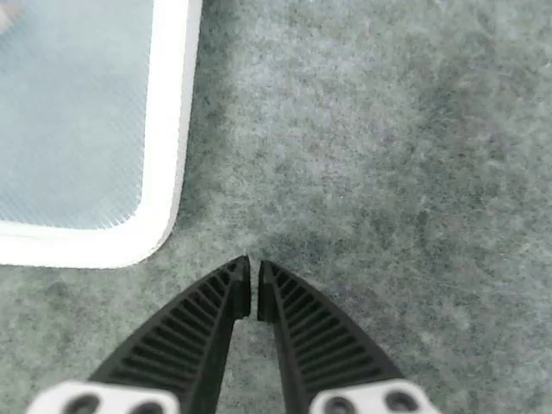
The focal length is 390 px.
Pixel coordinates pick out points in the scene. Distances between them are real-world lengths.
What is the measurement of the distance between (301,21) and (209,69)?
0.129 ft

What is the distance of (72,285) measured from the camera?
0.138 m

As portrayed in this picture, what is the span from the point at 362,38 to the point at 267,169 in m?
0.061

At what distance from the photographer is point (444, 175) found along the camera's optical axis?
14.3 centimetres

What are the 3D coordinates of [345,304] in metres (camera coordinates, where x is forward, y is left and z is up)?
(0.138, -0.022, -0.034)

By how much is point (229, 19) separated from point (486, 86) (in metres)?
0.099

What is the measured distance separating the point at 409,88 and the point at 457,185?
1.57 inches

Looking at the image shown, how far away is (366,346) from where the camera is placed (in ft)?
0.286

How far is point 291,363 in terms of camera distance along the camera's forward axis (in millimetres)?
85

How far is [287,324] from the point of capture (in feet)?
0.322

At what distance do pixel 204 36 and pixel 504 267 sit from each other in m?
0.139

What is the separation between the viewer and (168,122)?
138mm

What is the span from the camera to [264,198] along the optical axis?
0.142 meters

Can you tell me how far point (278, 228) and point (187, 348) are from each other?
6.0cm

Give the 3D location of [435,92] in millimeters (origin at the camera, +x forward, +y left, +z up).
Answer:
(145, -57, 43)

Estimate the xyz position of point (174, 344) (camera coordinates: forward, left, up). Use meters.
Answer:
(0.090, 0.025, -0.031)

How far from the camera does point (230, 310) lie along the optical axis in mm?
111

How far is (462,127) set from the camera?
144mm
